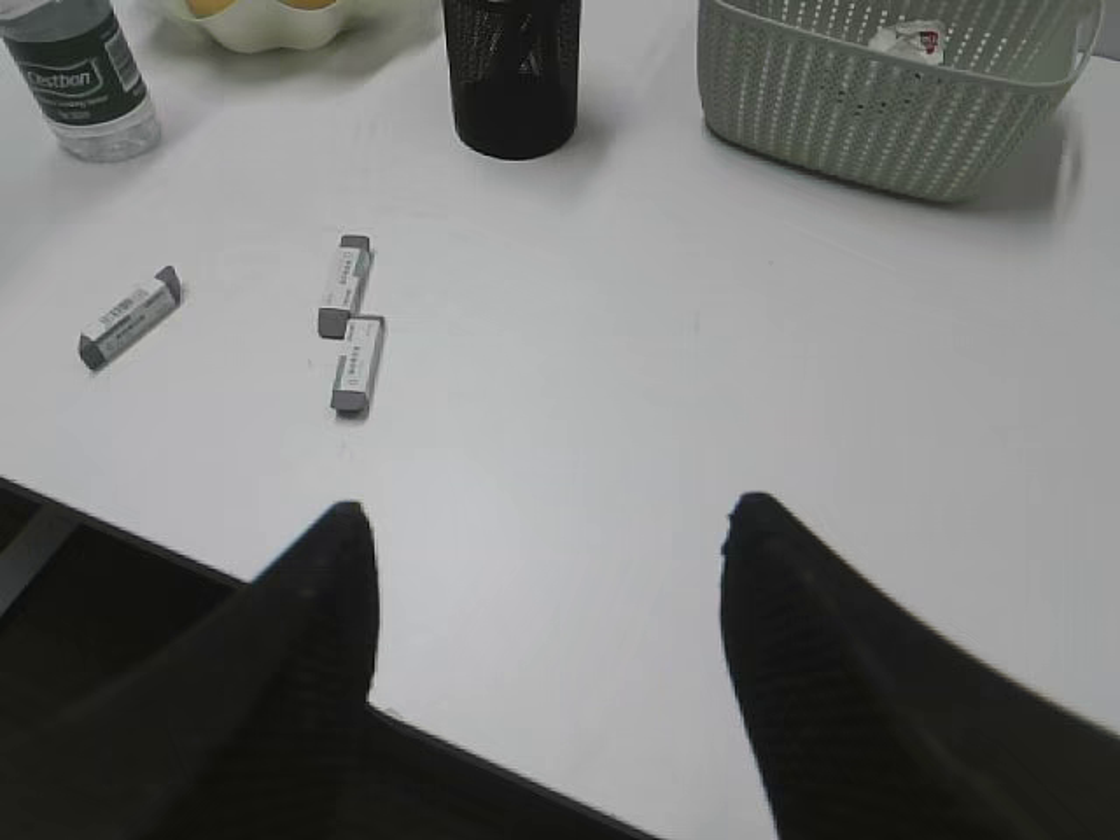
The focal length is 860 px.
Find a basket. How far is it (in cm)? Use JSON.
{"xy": [795, 88], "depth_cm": 46.2}
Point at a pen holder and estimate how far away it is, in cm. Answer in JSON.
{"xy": [511, 48], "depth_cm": 45.8}
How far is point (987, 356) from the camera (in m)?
0.42
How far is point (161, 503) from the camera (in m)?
0.37
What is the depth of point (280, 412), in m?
0.40
